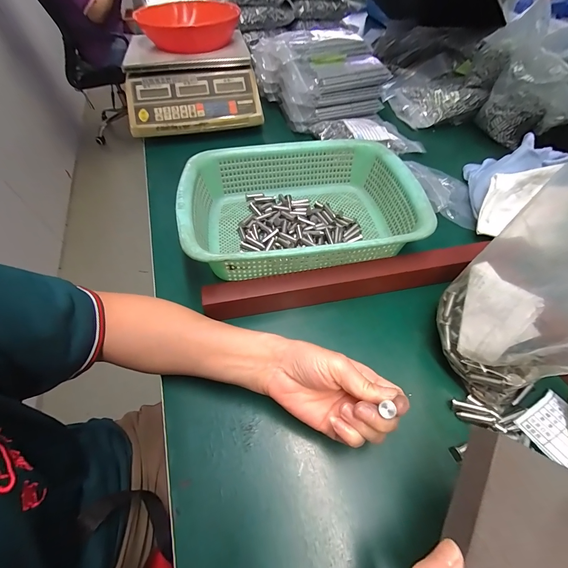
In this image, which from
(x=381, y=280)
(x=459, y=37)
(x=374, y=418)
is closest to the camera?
(x=374, y=418)

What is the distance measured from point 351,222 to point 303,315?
0.164 m

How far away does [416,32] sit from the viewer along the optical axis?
67.1 centimetres

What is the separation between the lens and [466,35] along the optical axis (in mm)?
645

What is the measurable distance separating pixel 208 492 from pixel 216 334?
0.425ft

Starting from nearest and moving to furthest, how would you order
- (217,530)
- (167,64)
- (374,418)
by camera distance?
(374,418) < (217,530) < (167,64)

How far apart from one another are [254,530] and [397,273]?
0.281 meters

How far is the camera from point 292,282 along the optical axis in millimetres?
326

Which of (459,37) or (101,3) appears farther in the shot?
(101,3)

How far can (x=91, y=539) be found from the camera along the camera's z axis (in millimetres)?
286

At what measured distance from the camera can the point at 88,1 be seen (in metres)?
1.272

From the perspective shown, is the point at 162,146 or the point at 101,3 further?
the point at 101,3

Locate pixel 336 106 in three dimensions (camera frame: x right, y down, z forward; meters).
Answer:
(0.106, -0.360, 0.583)

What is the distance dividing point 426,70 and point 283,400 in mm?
810

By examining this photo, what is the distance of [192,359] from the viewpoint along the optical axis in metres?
0.265

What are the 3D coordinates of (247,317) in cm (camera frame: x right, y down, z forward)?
(-4.4, 4.1, 34.1)

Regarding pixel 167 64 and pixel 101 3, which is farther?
pixel 101 3

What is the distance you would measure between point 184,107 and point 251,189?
24.8cm

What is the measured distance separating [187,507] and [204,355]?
0.394ft

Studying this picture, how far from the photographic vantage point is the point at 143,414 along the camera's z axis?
48.8cm

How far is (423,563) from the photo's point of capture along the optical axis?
0.491ft

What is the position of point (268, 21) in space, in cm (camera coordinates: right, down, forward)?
(-4.3, -69.9, 76.8)

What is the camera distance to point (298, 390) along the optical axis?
24.1cm
